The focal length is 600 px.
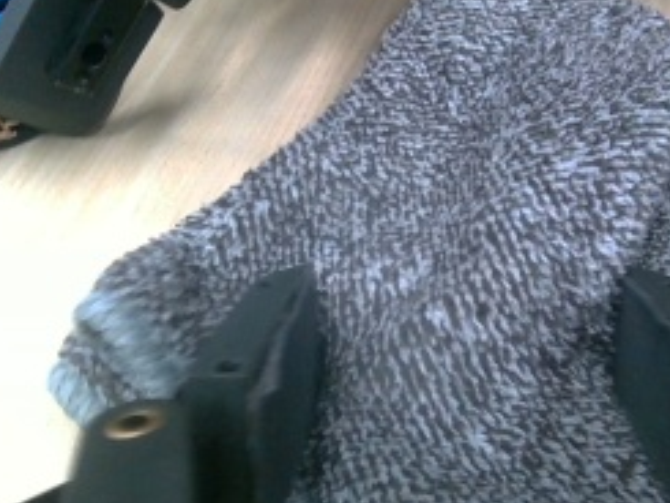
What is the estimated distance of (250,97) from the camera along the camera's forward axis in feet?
0.52

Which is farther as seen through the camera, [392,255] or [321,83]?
[321,83]

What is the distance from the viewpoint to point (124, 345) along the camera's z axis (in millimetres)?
97

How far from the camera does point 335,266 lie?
102 mm

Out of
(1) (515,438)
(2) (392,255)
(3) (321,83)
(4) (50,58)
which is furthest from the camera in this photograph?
(3) (321,83)

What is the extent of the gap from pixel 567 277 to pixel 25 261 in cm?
11.0

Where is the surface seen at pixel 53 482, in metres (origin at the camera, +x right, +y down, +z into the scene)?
(-0.048, 0.040, 0.107)

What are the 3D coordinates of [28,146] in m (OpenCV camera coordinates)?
(-0.072, -0.025, 0.151)

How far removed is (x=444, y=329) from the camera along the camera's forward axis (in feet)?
0.29

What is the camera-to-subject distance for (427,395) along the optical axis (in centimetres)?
8.6

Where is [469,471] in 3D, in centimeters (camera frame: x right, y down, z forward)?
(1.8, 3.0, 7.9)

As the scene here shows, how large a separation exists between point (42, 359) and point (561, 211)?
10.1cm

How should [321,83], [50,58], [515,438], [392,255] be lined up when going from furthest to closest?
1. [321,83]
2. [50,58]
3. [392,255]
4. [515,438]

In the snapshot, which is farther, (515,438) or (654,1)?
(654,1)

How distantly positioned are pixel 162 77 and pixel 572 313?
0.403 feet

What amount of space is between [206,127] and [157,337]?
0.07 meters

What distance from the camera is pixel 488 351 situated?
8.7 centimetres

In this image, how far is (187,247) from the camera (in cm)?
10.8

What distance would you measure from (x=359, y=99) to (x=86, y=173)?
0.215 ft

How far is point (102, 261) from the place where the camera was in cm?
13.2

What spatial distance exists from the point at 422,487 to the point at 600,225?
0.167 ft

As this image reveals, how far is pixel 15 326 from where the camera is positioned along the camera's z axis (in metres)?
0.12

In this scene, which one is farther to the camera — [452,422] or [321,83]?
[321,83]
